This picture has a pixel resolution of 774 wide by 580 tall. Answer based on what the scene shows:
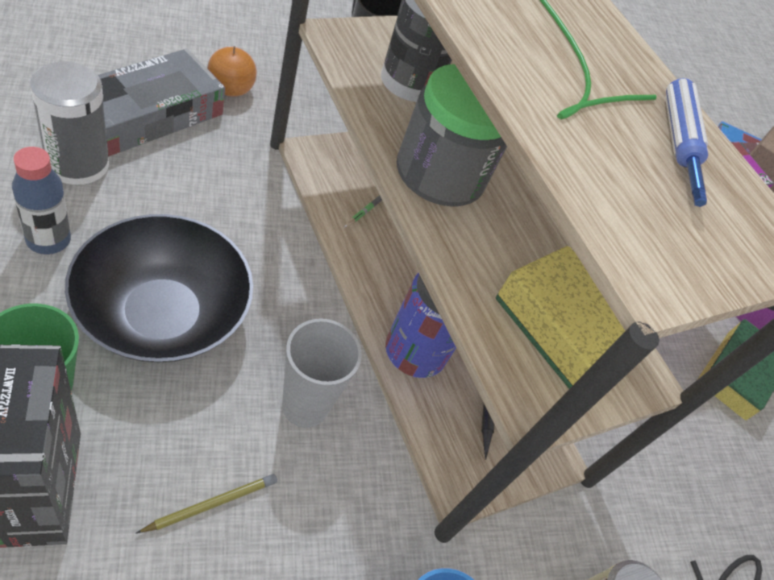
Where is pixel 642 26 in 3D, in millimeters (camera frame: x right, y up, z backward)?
(469, 484, -1313)

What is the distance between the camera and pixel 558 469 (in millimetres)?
729

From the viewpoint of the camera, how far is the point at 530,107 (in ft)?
1.579

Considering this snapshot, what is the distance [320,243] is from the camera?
0.830 metres

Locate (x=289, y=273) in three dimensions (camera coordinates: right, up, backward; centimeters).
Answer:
(-10.9, 1.8, -80.0)

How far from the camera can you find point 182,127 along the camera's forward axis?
0.882m

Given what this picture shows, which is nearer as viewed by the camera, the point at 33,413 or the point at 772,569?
the point at 33,413

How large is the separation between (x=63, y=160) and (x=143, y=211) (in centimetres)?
9.6

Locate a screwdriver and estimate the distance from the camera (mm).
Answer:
[688, 134], 477 mm

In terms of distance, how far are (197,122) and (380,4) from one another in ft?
1.054

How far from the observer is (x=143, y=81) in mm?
852

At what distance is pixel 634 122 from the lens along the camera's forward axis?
501 millimetres

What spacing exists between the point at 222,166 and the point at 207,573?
1.549 ft

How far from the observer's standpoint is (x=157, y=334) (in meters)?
0.713

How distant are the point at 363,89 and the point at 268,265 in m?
0.220

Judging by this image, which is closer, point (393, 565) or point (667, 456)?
point (393, 565)

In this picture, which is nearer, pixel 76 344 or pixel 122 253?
pixel 76 344

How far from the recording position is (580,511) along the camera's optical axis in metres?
0.719
